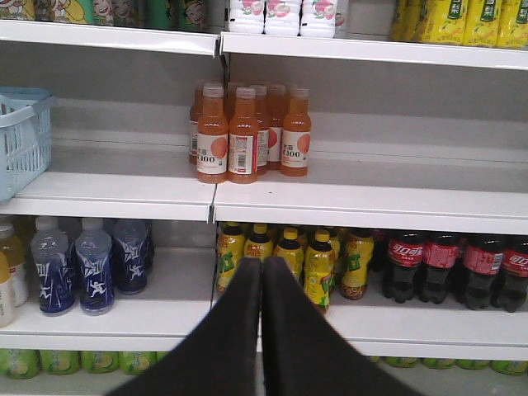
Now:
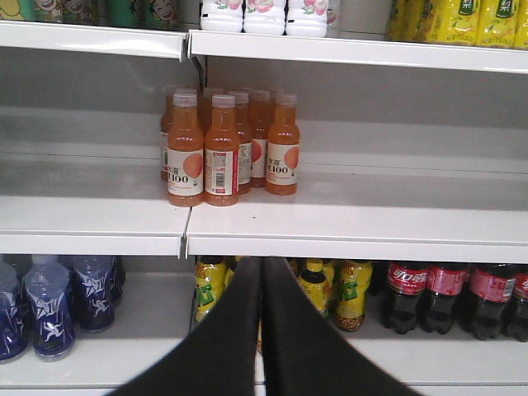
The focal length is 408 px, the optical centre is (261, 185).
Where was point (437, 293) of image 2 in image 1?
[432, 266]
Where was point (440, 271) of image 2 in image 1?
[435, 246]
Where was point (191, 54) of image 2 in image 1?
[222, 51]
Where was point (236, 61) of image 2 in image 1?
[255, 59]
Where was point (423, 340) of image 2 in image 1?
[419, 308]
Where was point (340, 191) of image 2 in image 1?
[346, 174]
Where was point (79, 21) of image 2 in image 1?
[125, 24]
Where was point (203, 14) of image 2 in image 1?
[230, 19]
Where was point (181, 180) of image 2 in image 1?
[208, 160]
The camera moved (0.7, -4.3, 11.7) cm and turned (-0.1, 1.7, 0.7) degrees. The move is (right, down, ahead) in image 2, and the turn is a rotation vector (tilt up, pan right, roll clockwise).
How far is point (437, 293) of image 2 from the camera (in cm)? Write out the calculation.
In image 1: (432, 266)
Lens distortion: small
Corrected for the turn = (432, 266) rotated by (0.1, -1.7, -0.7) degrees = (419, 262)
Disparity in y = 262 - 293 = -31 px
Pixels from centre = 262 - 185 = 77 px
Depth = (focal length * move down - pixels from centre * move ahead) / disparity = (408 * (-4.3) - 77 * 11.7) / (-31) = (-1754.4 - 900.9) / (-31) = -2655.3 / (-31) = 85.7 cm
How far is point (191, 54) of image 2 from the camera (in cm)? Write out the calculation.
In image 1: (222, 51)
Lens distortion: small
Corrected for the turn = (222, 51) rotated by (0.1, -1.7, -0.7) degrees = (208, 50)
Disparity in x = 208 - 191 = 17 px
Pixels from centre = 208 - 261 = -53 px
Depth = (focal length * move right - pixels from centre * move ahead) / disparity = (408 * 0.7 - (-53) * 11.7) / 17 = (285.6 - (-620.1)) / 17 = 905.7 / 17 = 53.3 cm
